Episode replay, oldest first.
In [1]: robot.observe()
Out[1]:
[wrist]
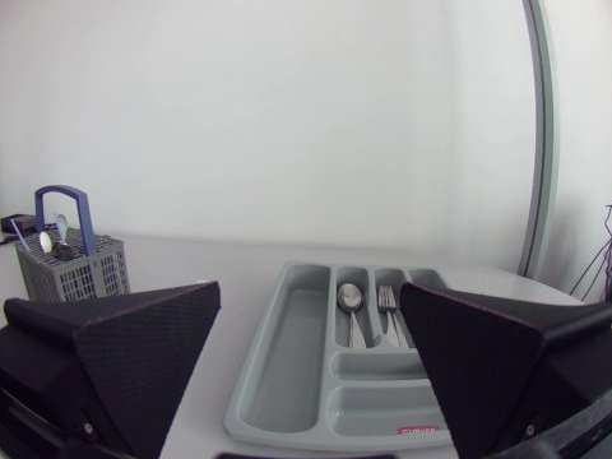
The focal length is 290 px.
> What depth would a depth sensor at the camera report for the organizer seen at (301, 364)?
337 mm
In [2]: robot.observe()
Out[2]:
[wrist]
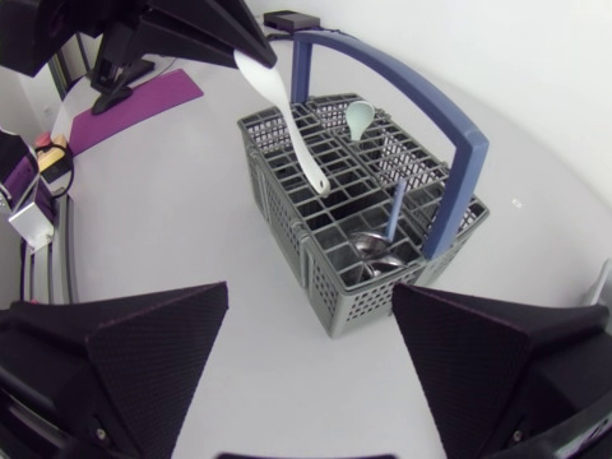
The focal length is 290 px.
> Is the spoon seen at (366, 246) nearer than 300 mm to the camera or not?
Yes
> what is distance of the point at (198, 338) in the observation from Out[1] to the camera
82 mm
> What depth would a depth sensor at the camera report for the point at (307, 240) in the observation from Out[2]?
194 mm
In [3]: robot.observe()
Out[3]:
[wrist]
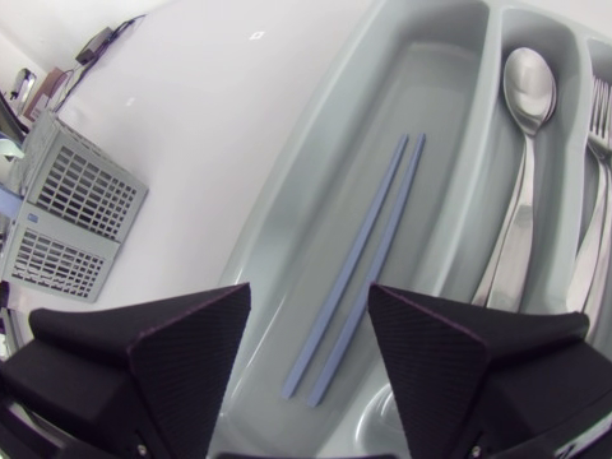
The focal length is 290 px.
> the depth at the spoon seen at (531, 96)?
131 mm
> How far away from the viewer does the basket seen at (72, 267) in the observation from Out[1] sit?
301 mm
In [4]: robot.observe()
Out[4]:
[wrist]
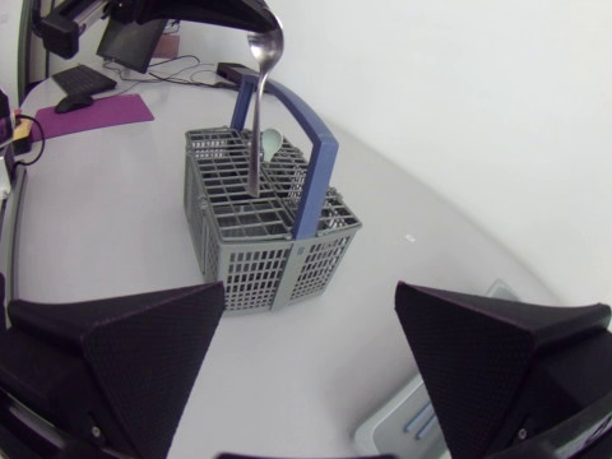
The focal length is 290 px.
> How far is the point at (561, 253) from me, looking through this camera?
503 mm
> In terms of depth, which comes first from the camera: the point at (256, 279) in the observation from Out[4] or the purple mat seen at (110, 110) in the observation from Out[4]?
The point at (256, 279) in the observation from Out[4]
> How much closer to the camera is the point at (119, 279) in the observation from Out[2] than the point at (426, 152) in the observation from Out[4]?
430 mm
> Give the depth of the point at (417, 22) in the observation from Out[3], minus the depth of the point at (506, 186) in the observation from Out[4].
-415 mm
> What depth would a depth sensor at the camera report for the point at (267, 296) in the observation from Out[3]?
160 mm
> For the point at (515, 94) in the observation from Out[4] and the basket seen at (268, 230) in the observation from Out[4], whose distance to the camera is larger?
The point at (515, 94) in the observation from Out[4]
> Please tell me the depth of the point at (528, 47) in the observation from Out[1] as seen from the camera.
621 mm
